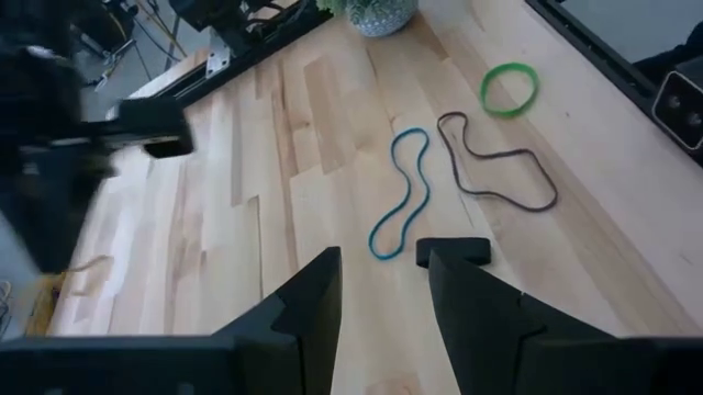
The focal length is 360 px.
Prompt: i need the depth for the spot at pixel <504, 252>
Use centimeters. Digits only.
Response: 26.8

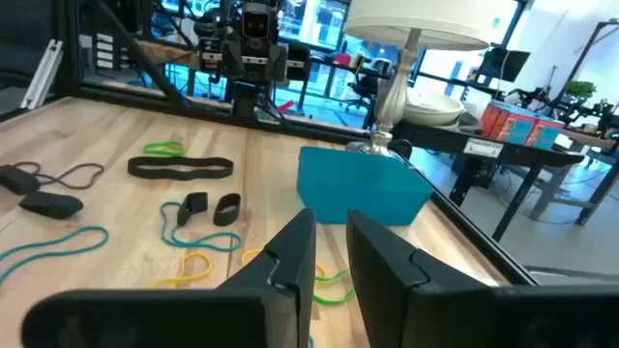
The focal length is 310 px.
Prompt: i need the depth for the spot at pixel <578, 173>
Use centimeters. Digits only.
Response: 326.3

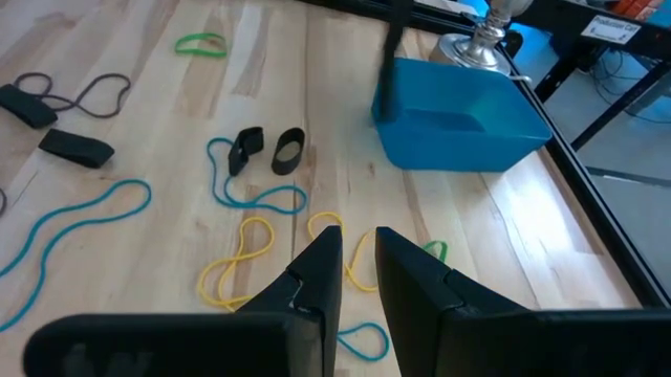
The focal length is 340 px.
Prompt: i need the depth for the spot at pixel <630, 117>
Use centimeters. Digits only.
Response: 265.2

